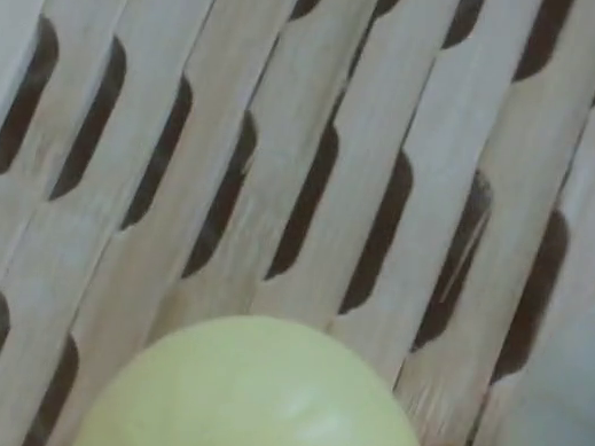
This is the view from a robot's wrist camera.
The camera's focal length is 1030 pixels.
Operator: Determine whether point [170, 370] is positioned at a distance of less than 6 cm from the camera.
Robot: Nope
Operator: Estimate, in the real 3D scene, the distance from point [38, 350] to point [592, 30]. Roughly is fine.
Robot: Roughly 11 cm
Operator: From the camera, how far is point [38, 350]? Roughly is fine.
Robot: Roughly 18 cm
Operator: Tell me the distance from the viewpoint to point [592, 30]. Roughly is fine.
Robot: Roughly 18 cm
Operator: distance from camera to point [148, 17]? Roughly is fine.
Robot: Roughly 19 cm
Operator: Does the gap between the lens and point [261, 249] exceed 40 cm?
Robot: Nope
